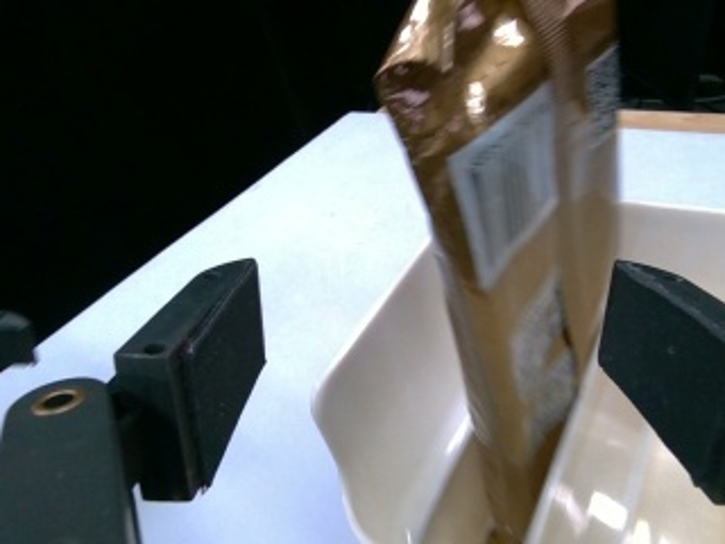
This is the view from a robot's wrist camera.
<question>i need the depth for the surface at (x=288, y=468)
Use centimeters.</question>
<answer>Around 23.7 cm.</answer>
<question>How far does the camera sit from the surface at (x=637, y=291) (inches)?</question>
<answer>3.5 in.</answer>
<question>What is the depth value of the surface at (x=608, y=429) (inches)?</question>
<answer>The camera is 8.1 in from the surface at (x=608, y=429).</answer>
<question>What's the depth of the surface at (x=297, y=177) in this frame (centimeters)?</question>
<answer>That's 45.9 cm.</answer>
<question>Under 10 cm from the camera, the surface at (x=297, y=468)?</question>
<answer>No</answer>
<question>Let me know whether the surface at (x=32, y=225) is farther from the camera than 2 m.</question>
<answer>No</answer>
